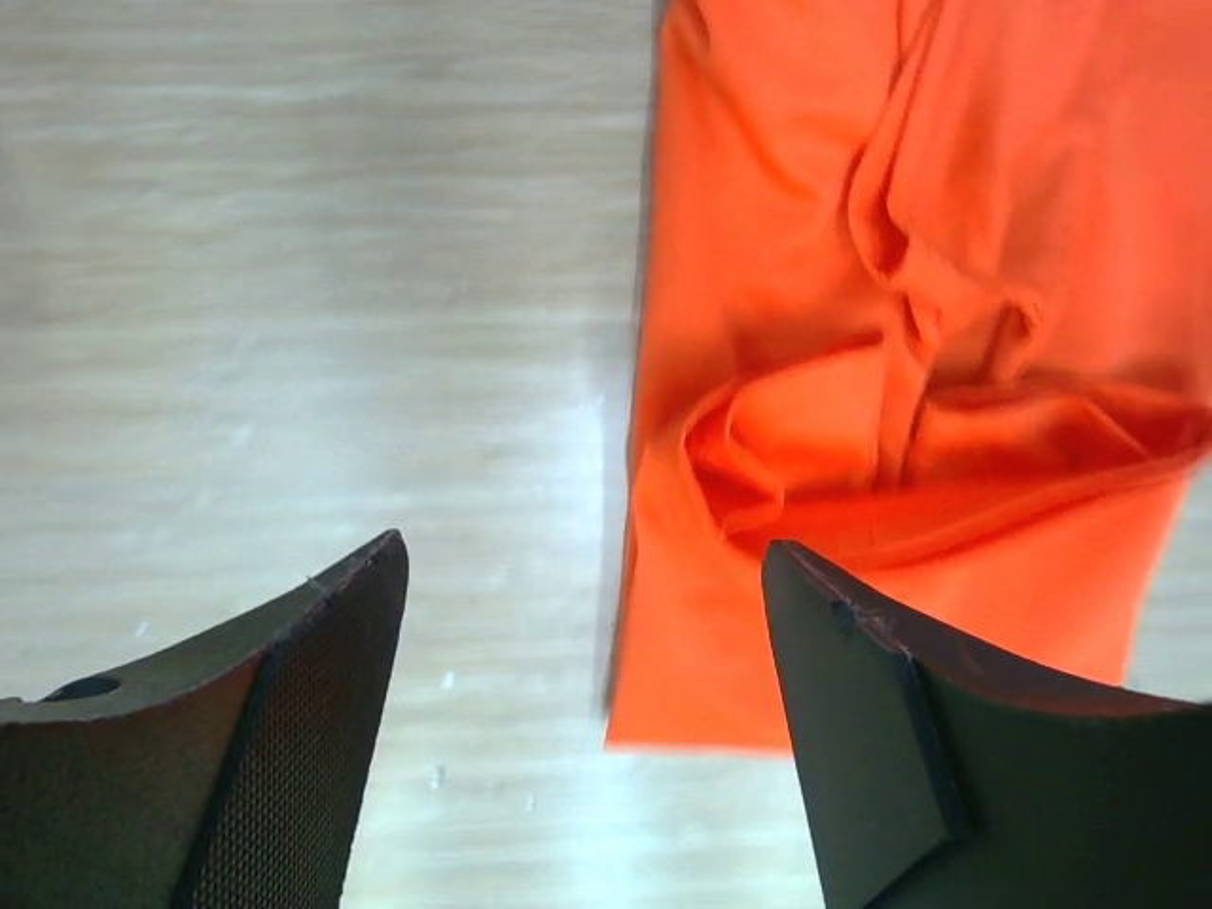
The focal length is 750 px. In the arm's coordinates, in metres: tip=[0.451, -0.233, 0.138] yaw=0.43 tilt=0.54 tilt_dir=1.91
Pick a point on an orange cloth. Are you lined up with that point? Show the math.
Orange cloth: at (928, 339)
Spot straight below the gripper: (572, 390)
Gap right in the image ≈ 0.120 m
Gap up in the image ≈ 0.023 m
Image right, in the arm's axes = (cos(yaw), sin(yaw)) = (cos(0.43), sin(0.43)) = (0.909, 0.417)
Image up, in the arm's axes = (-sin(yaw), cos(yaw)) = (-0.417, 0.909)
Move = gap right · image right + gap up · image up = 0.120 · (0.909, 0.417) + 0.023 · (-0.417, 0.909) = (0.099, 0.071) m
New position = tip + move = (0.451, -0.233) + (0.099, 0.071) = (0.550, -0.162) m
Distance to move = √(0.099² + 0.071²) = 0.122 m
Lined up (within 0.02 m)? 0.122 ≥ 0.02, so no
